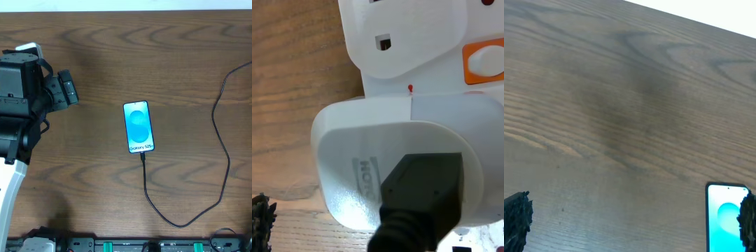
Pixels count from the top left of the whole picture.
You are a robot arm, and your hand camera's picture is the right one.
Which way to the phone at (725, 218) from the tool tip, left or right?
right
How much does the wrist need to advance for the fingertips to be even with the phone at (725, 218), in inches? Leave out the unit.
7.5
